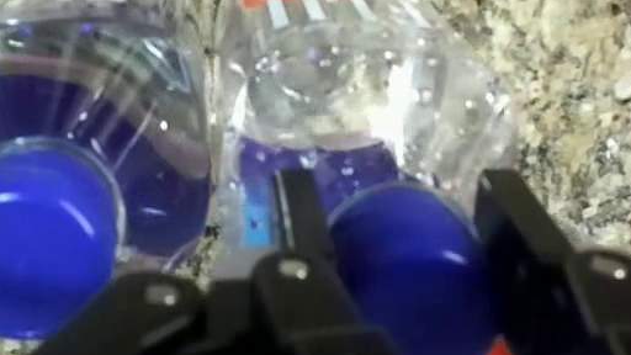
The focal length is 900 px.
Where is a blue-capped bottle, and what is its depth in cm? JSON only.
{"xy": [63, 110], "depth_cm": 17.0}
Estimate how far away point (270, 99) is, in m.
0.192
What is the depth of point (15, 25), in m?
0.186
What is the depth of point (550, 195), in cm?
34.8
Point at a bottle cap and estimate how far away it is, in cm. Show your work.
Position in the image: (30, 236)
Endpoints: (17, 338), (35, 148)
Apparent size = sqrt((35 - 17)^2 + (338 - 148)^2) = 191 px
Actual size: about 3.2 cm
Distance = focal length * actual size / apparent size = 900 * 3.2 / 191 = 15.1 cm
